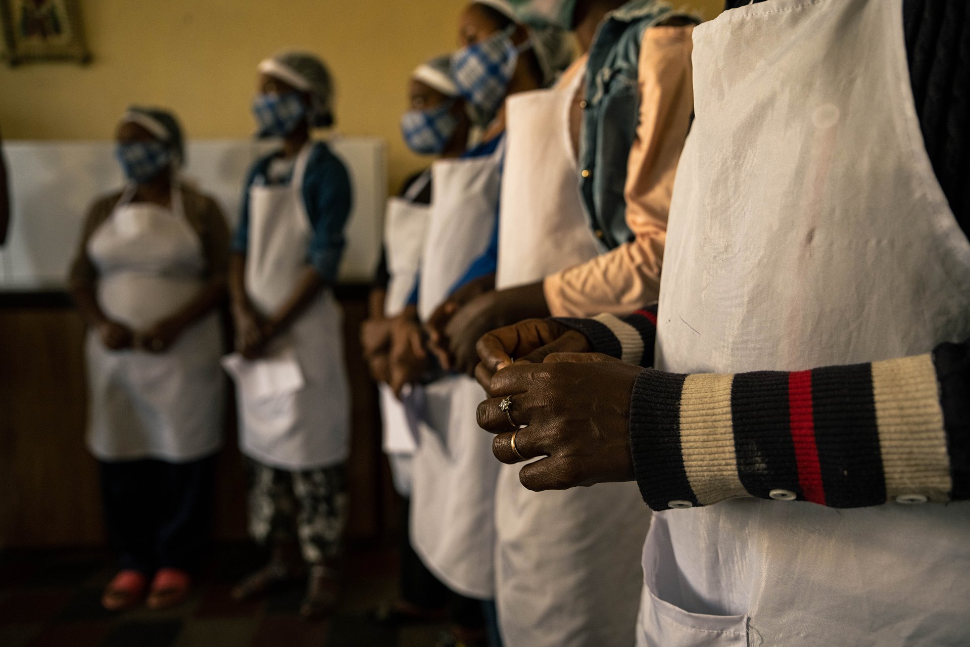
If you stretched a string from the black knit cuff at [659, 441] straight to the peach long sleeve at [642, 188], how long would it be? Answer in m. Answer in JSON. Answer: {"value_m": 0.402}
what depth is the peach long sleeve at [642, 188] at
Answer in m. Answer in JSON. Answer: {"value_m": 1.163}
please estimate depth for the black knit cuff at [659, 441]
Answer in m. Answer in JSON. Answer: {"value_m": 0.852}
